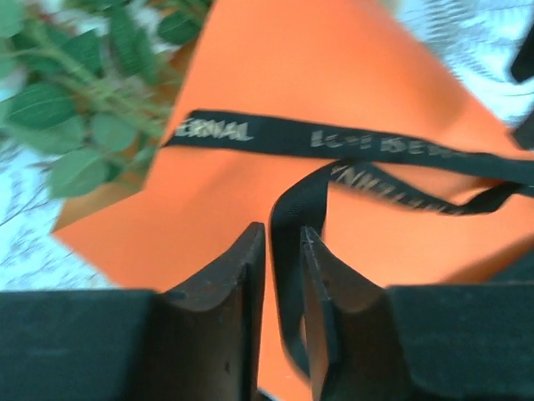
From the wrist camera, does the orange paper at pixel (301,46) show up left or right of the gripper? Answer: right
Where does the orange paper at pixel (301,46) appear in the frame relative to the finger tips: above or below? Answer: above
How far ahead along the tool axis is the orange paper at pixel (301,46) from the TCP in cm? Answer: 12 cm
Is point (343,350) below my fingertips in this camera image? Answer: yes
